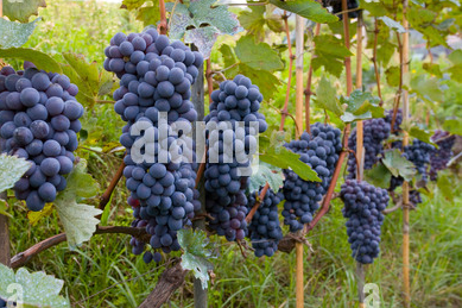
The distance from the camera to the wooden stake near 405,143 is 138.2 centimeters.
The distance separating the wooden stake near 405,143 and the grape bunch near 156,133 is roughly 81.2 centimeters.
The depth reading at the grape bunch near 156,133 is 69.6 centimeters.
